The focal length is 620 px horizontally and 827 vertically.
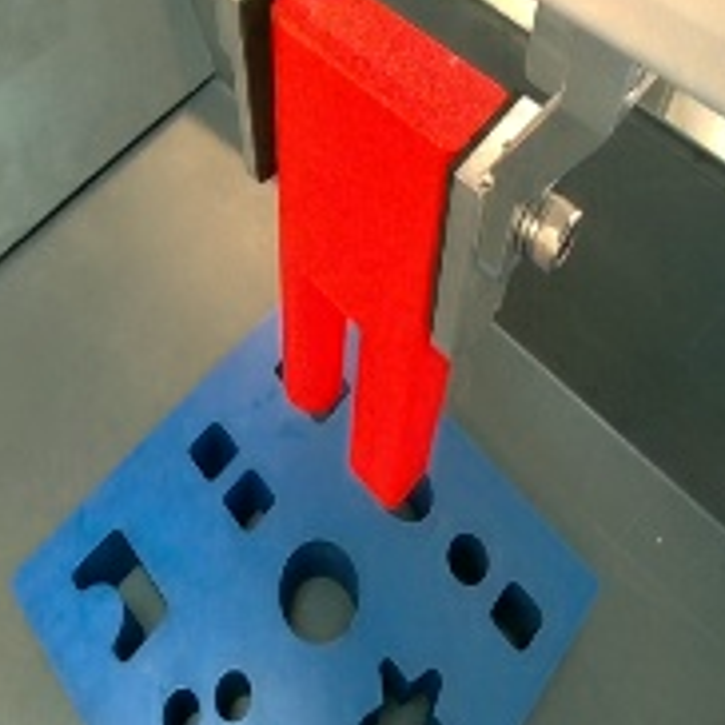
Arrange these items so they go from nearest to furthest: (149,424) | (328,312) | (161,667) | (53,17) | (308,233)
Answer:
1. (308,233)
2. (328,312)
3. (161,667)
4. (149,424)
5. (53,17)

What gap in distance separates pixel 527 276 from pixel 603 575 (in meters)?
0.153

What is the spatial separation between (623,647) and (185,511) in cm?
26.4

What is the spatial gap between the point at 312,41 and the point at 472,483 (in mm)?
269

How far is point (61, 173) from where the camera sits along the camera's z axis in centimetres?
49.5

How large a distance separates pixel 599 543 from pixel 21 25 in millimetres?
511

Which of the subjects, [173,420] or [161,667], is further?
[173,420]

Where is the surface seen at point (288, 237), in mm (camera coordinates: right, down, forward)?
(-18, -23, 151)

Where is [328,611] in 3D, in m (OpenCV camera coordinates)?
(-0.021, 0.112, 0.372)

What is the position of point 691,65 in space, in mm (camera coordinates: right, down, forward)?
(36, -24, 69)

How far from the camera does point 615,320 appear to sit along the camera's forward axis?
404 mm

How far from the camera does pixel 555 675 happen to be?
367 millimetres

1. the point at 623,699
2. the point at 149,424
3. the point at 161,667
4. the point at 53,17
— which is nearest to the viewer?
the point at 161,667

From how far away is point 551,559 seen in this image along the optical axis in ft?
1.130

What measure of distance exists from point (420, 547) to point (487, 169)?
0.259 meters

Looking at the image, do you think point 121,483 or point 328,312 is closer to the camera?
point 328,312

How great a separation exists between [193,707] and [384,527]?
0.124 meters

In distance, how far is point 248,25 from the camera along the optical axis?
12.5 cm

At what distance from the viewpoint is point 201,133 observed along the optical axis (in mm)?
541

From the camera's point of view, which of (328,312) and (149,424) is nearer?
(328,312)

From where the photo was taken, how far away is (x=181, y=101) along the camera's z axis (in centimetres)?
55.4

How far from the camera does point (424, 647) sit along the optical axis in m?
0.321

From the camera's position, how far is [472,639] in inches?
12.77
